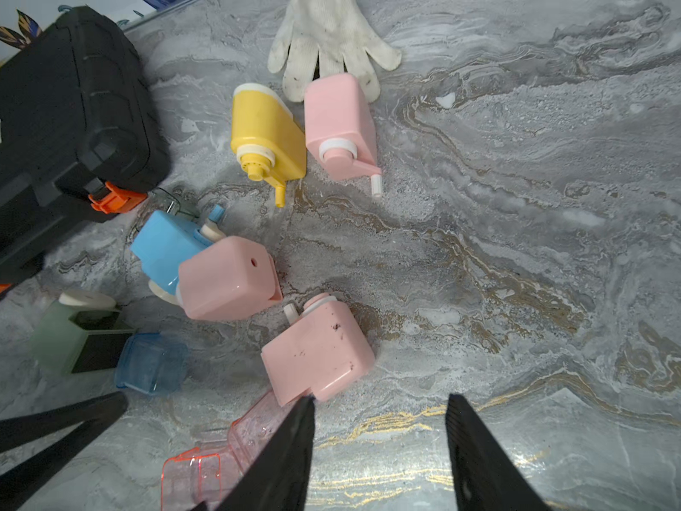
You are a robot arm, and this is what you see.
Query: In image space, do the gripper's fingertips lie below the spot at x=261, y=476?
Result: no
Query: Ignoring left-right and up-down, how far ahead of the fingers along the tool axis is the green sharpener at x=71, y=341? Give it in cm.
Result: ~16.2 centimetres
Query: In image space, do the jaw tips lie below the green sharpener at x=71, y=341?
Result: yes
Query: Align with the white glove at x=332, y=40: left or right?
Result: left
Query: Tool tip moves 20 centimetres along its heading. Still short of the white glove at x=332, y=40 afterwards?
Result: yes
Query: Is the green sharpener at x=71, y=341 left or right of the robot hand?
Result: left
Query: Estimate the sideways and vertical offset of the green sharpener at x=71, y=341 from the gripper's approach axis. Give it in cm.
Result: left by 32.8 centimetres / down by 12.5 centimetres
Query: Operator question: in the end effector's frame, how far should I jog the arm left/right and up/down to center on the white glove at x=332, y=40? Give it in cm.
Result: left by 6.5 centimetres / up by 14.5 centimetres
